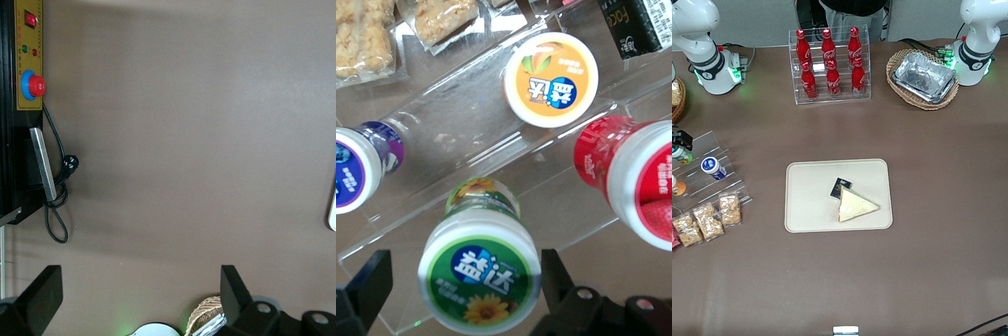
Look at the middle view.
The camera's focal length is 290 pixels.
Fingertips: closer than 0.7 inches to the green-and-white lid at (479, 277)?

No

